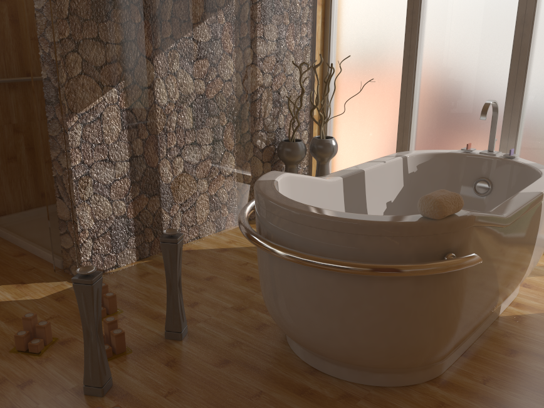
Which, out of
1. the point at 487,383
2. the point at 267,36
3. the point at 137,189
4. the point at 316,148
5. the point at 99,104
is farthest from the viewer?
the point at 316,148

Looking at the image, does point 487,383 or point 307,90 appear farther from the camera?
point 307,90

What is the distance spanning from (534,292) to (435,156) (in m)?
0.90

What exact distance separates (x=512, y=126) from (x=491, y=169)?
0.41 meters

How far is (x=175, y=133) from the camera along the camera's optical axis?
314 cm

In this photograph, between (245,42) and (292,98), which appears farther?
(292,98)

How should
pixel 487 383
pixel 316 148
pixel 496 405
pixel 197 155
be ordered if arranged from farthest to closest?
pixel 316 148, pixel 197 155, pixel 487 383, pixel 496 405

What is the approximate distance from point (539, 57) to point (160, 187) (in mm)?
2278

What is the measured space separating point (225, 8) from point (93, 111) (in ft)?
3.47

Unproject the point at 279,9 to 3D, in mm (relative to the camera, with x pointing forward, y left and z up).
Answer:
(3600, -50, 1258)

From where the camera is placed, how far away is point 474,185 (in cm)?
315

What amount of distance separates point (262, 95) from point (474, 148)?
1395 mm

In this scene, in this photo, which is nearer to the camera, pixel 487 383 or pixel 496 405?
pixel 496 405

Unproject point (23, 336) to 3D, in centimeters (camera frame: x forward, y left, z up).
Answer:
(223, 101, -54)

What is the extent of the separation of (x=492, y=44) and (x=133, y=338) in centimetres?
262

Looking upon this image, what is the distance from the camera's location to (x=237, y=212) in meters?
3.68

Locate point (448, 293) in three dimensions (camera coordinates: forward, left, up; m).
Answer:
(1.86, -0.59, -0.30)

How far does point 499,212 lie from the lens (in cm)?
213

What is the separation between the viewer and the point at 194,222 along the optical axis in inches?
134

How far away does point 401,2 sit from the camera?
3637 millimetres

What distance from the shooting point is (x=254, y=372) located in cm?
213

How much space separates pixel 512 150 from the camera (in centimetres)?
306

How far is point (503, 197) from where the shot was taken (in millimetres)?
3042
